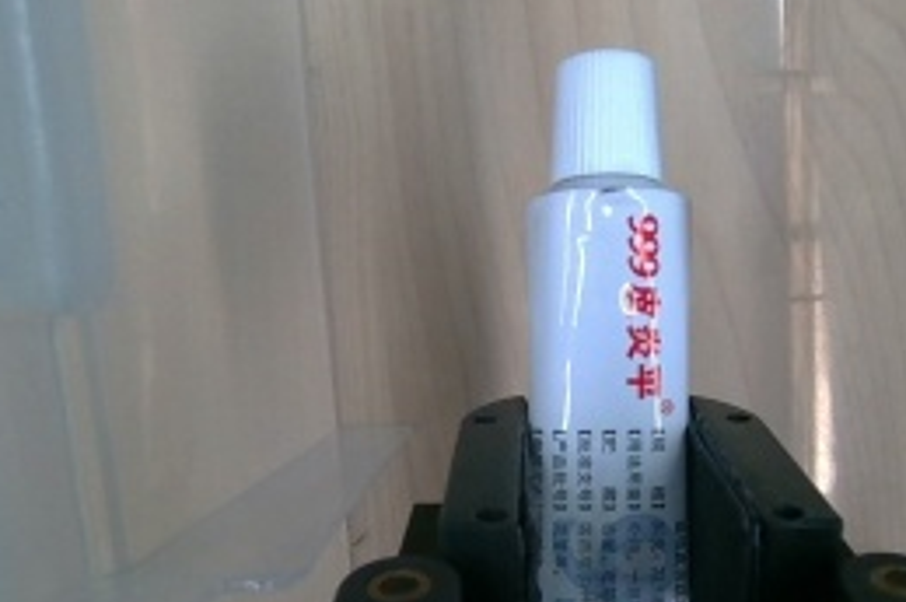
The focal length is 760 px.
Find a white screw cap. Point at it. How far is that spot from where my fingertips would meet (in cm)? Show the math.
Where the fingertips would meet: pixel (600, 450), depth ≈ 11.2 cm
White screw cap: pixel (606, 141), depth ≈ 10.1 cm
Ahead = object depth - fingertip depth = 10.1 - 11.2 = -1.1 cm
Right of the fingertips ≈ 0.0 cm
Down from the fingertips ≈ -4.2 cm
Total distance = √(ahead² + right² + down²) = √((-1.1)² + 0.0² + (-4.2)²) = 4.3 cm
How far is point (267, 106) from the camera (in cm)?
15.2
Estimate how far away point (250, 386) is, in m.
0.160
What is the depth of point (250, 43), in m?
0.150
